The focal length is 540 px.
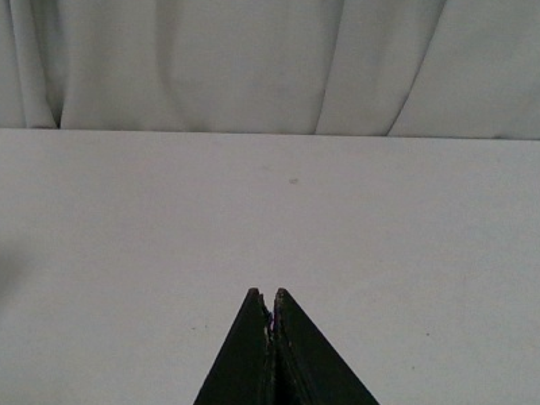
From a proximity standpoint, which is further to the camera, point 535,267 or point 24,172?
point 24,172

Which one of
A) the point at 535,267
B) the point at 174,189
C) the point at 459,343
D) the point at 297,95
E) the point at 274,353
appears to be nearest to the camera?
the point at 274,353

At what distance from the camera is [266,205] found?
47.4 centimetres

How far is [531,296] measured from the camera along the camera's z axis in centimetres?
40.5

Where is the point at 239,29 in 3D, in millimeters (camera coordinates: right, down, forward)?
(-29, -165, 505)

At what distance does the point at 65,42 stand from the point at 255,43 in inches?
7.43

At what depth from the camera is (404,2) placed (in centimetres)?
48.8

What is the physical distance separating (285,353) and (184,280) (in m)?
0.313

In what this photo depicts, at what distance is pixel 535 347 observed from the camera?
0.363 meters

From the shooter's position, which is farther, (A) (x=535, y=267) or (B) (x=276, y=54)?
(B) (x=276, y=54)

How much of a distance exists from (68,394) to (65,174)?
9.81 inches

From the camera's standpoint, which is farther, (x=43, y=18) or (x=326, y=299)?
(x=43, y=18)

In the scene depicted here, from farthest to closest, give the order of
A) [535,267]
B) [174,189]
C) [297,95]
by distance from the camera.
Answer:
[297,95], [174,189], [535,267]

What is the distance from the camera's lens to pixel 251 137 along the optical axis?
58.5 cm

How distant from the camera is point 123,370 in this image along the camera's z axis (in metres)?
0.316

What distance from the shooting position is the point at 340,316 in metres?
0.370

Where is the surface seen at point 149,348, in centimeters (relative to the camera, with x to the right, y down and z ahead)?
(-7.5, 9.1, 33.1)

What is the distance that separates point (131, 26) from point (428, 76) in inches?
11.43

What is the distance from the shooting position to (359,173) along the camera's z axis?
532mm

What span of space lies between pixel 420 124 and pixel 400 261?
8.13 inches

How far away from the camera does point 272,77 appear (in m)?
0.539

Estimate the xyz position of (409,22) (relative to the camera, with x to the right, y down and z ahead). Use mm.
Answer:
(127, -165, 501)

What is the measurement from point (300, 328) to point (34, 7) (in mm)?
498
